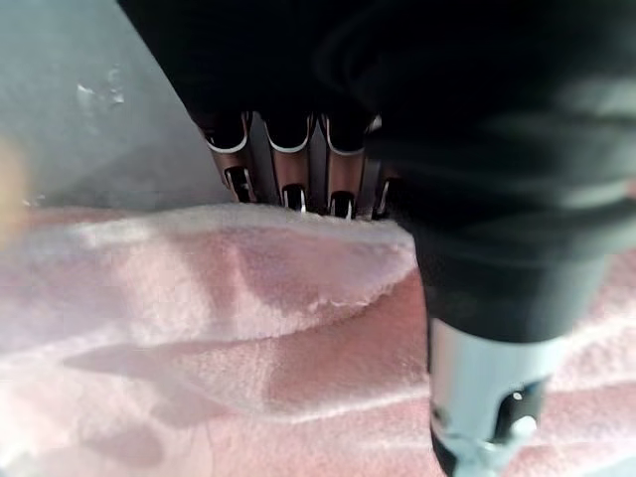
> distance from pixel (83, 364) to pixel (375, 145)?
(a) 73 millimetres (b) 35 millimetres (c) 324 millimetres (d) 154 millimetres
(d)
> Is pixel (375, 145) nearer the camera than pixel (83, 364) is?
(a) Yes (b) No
(a)
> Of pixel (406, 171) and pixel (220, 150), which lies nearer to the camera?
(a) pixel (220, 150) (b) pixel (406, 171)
(b)
